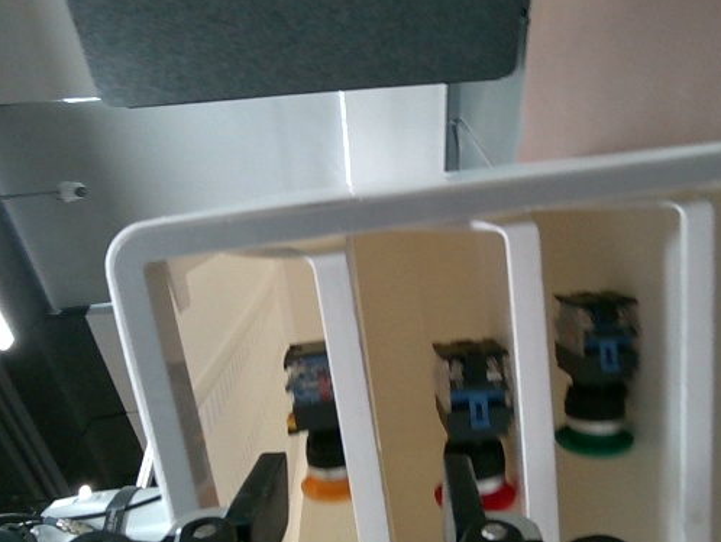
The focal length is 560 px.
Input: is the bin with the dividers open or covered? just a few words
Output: open, no cover
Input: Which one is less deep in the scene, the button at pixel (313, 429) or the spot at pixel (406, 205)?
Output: Should be the spot at pixel (406, 205).
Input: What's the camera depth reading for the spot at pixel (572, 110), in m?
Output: 0.504 m.
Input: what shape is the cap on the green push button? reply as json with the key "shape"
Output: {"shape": "round"}
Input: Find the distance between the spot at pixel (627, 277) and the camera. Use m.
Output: Looks like 0.258 m.
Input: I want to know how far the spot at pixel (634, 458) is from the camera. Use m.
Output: About 0.263 m from the camera.
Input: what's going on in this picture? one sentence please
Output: a robot gripper is next to a white divided bin holding push buttons with differently coloured caps, with a ceiling and a dark grey panel in the background.
